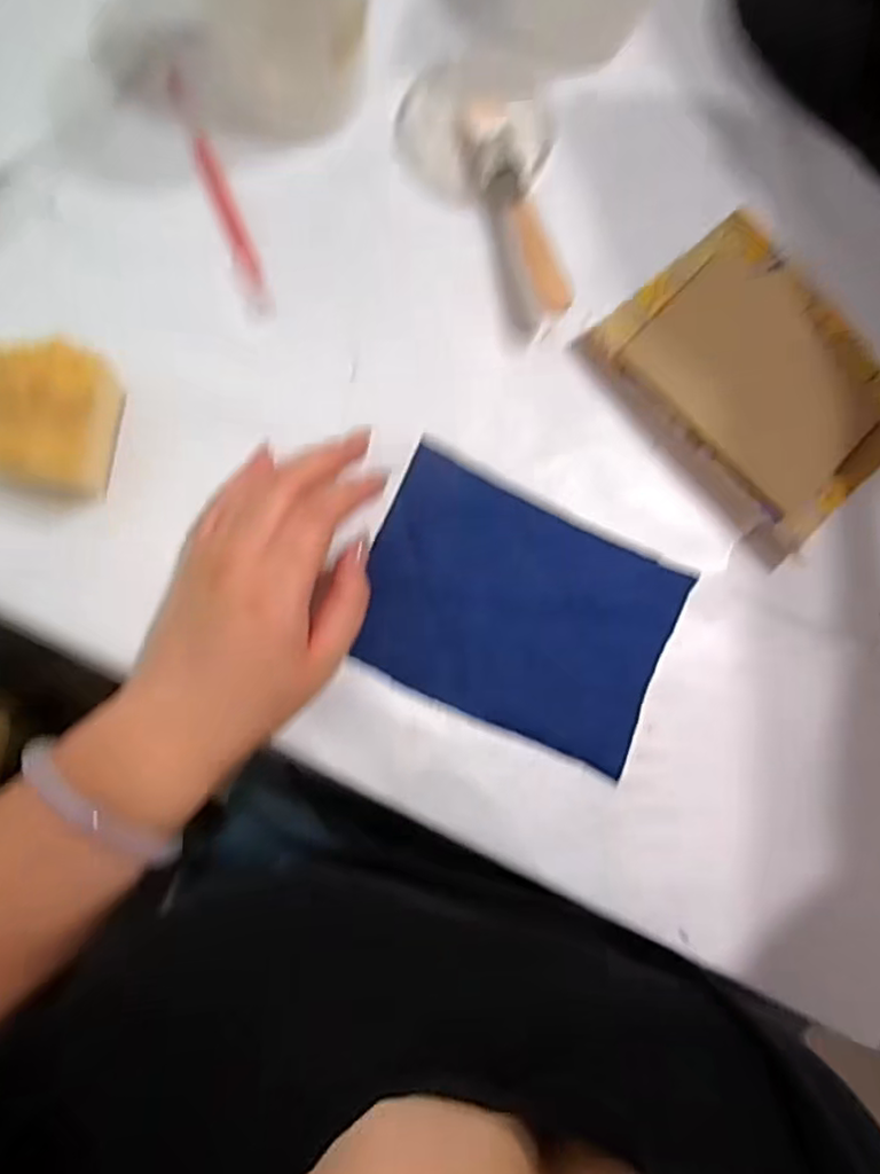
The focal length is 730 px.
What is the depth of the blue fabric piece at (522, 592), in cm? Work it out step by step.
Edges: (372, 542), (653, 675)
Real size across the line of sight ≈ 17.2 cm
Apparent size = √((653 − 372)² + (675 − 542)²) = 311 px
Depth = focal length × real size / apparent size = 730 × 17.2 / 311 = 40.4 cm
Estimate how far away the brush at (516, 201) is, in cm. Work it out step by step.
Edges: (475, 102), (553, 322)
Real size across the line of sight ≈ 13.2 cm
Apparent size = √((553 − 475)² + (322 − 102)²) = 233 px
Depth = focal length × real size / apparent size = 730 × 13.2 / 233 = 41.4 cm
